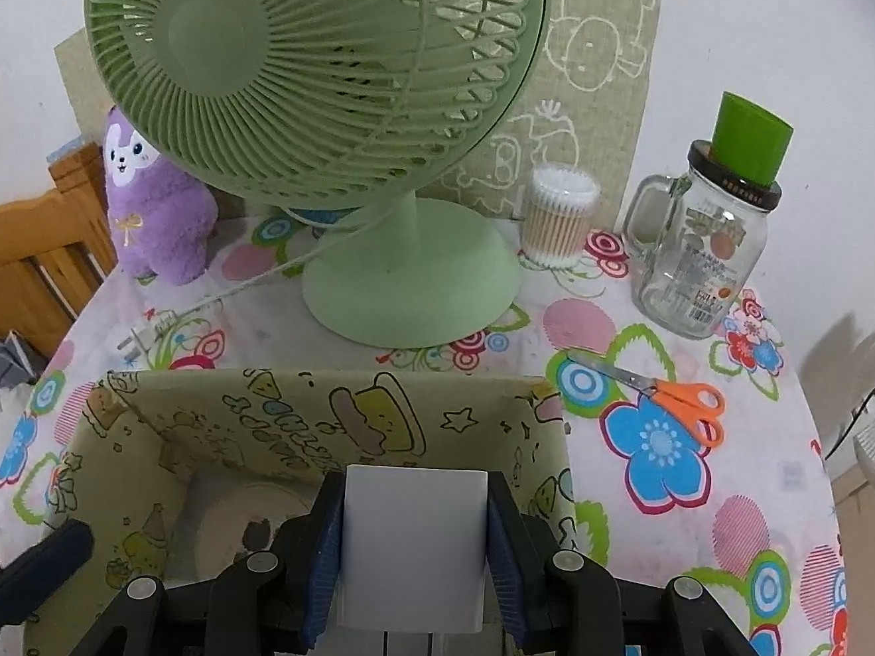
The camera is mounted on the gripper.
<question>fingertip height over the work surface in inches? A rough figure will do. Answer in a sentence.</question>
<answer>The drop is 3 inches.</answer>
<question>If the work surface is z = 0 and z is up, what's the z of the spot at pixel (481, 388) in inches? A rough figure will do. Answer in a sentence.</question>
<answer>Its height is 4 inches.</answer>
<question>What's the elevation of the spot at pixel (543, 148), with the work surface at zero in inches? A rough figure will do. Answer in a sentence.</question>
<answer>Its height is 3 inches.</answer>
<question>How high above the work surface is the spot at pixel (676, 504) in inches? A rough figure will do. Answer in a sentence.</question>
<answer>It's 0 inches up.</answer>
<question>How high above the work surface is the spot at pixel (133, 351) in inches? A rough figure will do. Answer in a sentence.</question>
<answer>Its height is 0 inches.</answer>
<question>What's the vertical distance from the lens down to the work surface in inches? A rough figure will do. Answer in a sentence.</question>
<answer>The camera is at 8 inches.</answer>
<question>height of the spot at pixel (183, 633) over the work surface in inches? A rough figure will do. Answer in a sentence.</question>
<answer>It's 5 inches up.</answer>
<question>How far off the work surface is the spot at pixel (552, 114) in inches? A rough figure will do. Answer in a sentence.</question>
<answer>It's 4 inches up.</answer>
